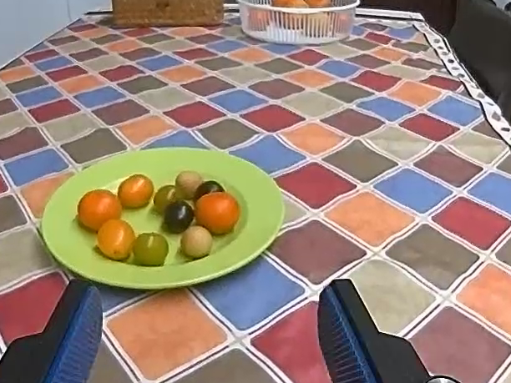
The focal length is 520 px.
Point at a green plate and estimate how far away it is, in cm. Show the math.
Location: (245, 181)
Opposite edges: (41, 230), (283, 206)
Apparent span = sqrt((283 - 41)**2 + (230 - 206)**2) = 243 px
Actual span ~ 21.5 cm
Depth = focal length * actual span / apparent span = 520 * 21.5 / 243 = 46.0 cm
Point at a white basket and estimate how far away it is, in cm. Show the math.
Location: (269, 22)
Opposite edges: (240, 12), (354, 17)
Apparent span = sqrt((354 - 240)**2 + (17 - 12)**2) = 114 px
Actual span ~ 23.0 cm
Depth = focal length * actual span / apparent span = 520 * 23.0 / 114 = 104.9 cm
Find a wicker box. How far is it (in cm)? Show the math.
Location: (144, 0)
Opposite edges: (112, 1), (222, 0)
Apparent span = sqrt((222 - 112)**2 + (1 - 0)**2) = 110 px
Actual span ~ 25.1 cm
Depth = focal length * actual span / apparent span = 520 * 25.1 / 110 = 118.7 cm
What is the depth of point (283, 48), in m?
0.94
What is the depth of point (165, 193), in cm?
47.1
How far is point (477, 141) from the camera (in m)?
0.59
